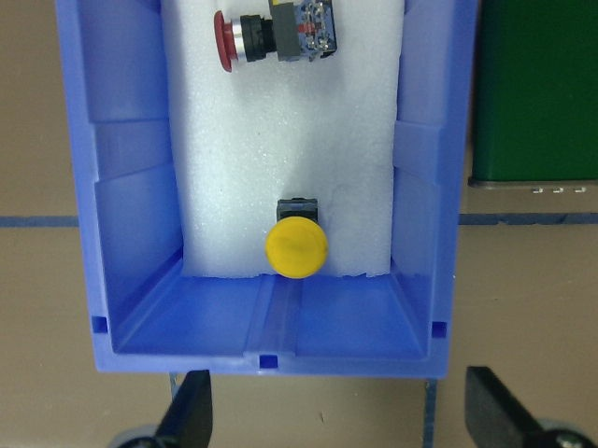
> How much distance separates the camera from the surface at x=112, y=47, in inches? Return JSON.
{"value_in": 9.5}
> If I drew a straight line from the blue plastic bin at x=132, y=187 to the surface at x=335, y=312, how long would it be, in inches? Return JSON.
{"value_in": 6.1}
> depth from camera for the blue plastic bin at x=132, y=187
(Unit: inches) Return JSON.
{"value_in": 10.5}
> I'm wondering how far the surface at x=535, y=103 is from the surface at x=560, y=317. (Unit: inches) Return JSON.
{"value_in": 8.3}
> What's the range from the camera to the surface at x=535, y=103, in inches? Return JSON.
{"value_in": 10.7}
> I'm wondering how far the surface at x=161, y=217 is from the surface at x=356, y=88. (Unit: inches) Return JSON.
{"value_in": 6.6}
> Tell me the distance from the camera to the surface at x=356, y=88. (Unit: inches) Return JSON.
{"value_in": 12.2}
